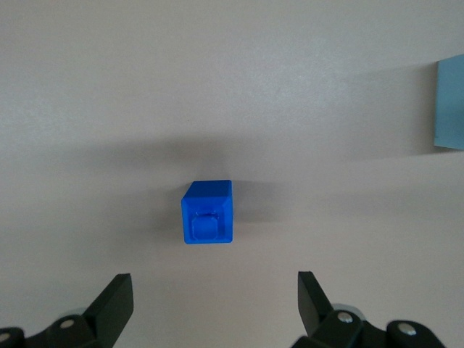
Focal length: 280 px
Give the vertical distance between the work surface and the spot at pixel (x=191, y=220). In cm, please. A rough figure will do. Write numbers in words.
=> Seven centimetres
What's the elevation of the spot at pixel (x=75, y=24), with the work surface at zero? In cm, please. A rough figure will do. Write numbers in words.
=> Zero centimetres
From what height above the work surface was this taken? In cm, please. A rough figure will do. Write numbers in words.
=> Thirty-one centimetres
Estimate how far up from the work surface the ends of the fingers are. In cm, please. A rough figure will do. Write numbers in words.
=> Seventeen centimetres
